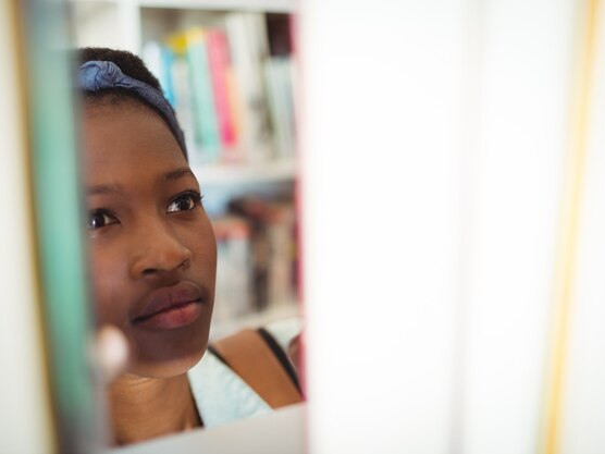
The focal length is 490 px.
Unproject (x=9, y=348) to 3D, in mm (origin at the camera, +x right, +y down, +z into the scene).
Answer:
(-240, 100, 400)

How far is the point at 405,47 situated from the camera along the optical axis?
0.53m

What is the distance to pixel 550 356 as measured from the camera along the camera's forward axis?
66cm

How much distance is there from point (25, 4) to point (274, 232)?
61 centimetres

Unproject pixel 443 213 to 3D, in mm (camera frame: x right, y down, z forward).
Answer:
(168, -16, 581)

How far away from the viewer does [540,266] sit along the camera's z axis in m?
0.63

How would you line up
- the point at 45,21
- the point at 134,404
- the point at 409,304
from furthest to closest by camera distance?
1. the point at 409,304
2. the point at 134,404
3. the point at 45,21

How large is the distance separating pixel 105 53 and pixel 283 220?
1.60 feet

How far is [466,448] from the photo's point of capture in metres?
0.63

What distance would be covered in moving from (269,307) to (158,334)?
0.31m

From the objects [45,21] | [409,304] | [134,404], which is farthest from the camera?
[409,304]

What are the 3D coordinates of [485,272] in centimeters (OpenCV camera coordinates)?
(23, 6, 61)

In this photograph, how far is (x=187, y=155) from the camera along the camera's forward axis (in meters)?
0.51

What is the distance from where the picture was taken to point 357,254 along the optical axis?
547mm

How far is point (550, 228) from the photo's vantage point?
63cm

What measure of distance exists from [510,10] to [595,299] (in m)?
0.40

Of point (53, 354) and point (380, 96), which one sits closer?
point (53, 354)

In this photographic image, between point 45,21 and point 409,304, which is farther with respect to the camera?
point 409,304

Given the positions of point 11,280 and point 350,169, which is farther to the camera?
point 350,169

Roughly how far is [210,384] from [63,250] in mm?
235

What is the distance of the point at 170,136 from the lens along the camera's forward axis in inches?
19.0

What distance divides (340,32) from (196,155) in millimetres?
210

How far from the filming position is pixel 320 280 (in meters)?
0.54
